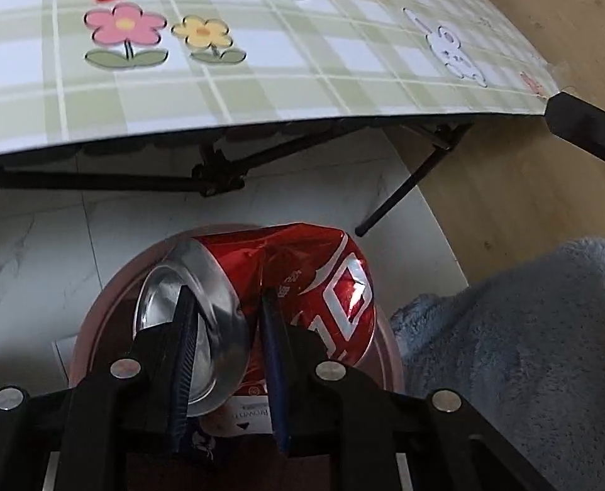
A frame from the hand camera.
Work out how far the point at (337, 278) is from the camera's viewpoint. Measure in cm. 13.7 cm or so.
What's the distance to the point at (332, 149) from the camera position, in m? Somewhere near 0.908 m.
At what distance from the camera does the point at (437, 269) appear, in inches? I'd say 34.9 in.
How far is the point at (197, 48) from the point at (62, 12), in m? Approximately 0.073 m.
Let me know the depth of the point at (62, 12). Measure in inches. It's about 5.4 in away.
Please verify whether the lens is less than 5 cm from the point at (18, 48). No
